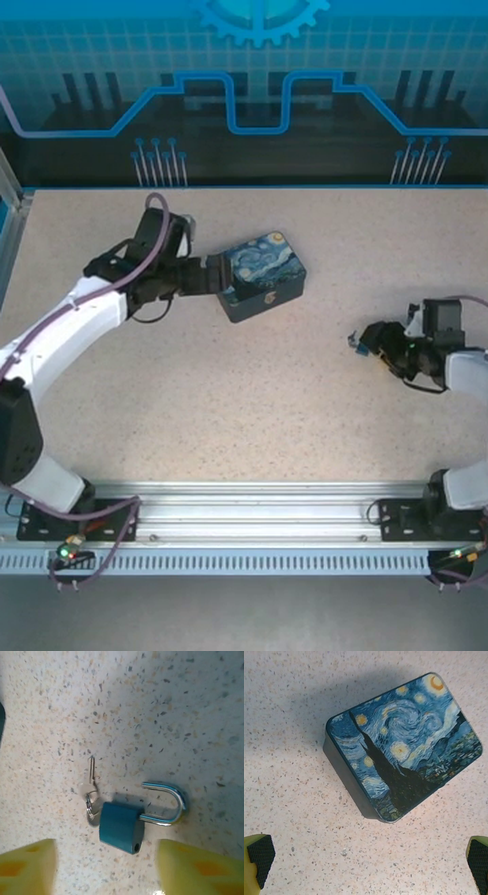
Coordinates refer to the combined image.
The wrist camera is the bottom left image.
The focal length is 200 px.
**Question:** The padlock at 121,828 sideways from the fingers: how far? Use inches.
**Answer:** 0.3 inches to the right to line up with the padlock at 121,828.

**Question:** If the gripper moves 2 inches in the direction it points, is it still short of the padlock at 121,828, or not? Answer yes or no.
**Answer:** No.

